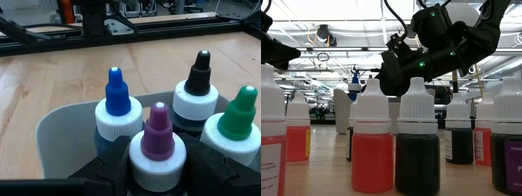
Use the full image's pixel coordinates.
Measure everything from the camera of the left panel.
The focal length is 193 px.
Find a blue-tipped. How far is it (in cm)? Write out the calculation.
Pixel: (118, 109)
Endpoints: (105, 91), (128, 91)
Size in pixels = 128 - 105 = 23 px
True size: about 1.1 cm
Distance = focal length * true size / size in pixels = 193 * 1.1 / 23 = 9.2 cm
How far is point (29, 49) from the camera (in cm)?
37.8
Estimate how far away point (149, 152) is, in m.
0.08
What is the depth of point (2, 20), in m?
0.36
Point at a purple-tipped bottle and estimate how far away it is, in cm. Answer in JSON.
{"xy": [157, 155], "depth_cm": 7.9}
